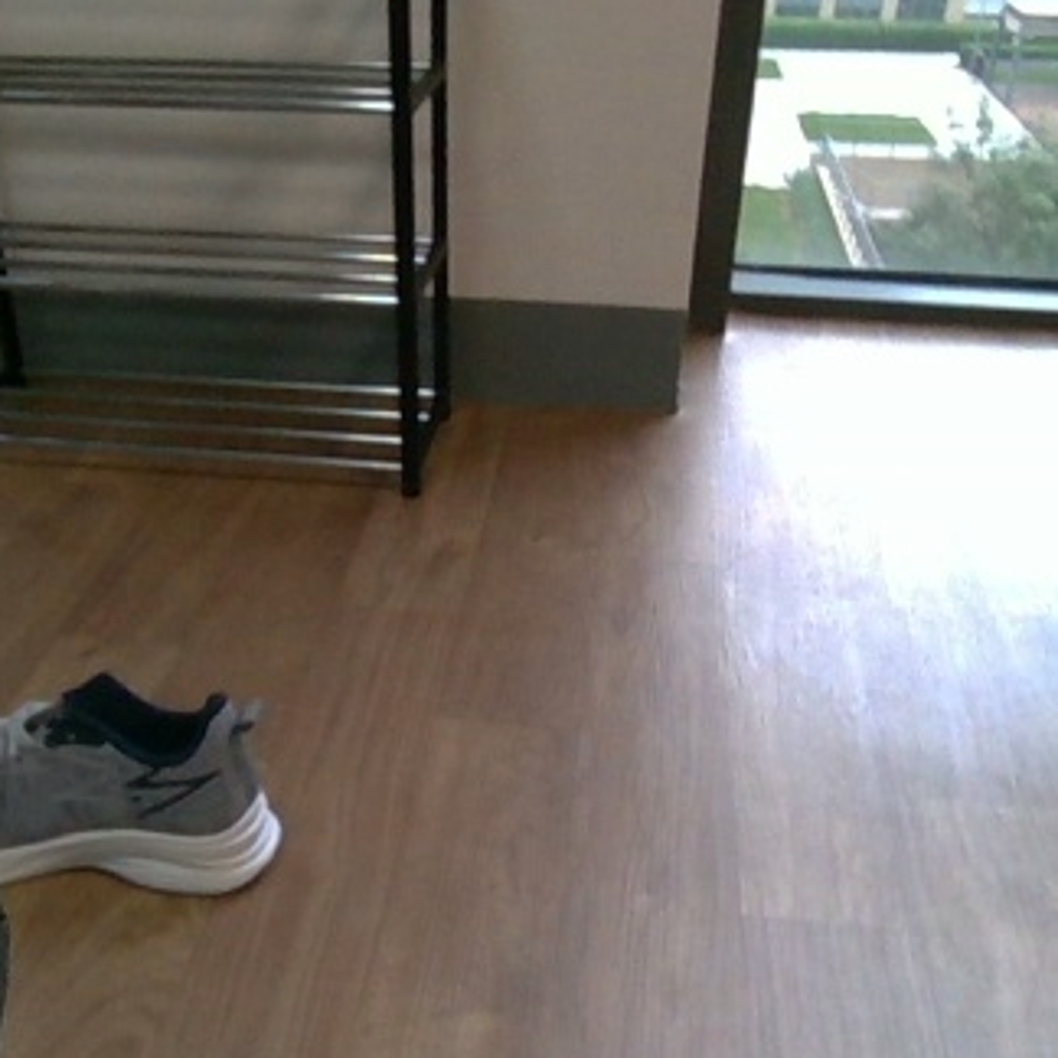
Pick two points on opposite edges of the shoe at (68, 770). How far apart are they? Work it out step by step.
Actual span: about 11.0 cm
Opposite edges: (65, 868), (72, 689)
Span in pixels = sqrt((72 - 65)^2 + (868 - 689)^2) = 179 px
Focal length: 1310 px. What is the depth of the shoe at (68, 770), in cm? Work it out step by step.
Depth = focal length * actual span / span in pixels = 1310 * 11.0 / 179 = 80.5 cm
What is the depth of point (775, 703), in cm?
98.5
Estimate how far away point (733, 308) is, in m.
1.695
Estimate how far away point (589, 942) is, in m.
0.783
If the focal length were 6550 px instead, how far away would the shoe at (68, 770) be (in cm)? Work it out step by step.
Depth = focal length * actual span / span in pixels = 6550 * 11.0 / 179 = 402.5 cm
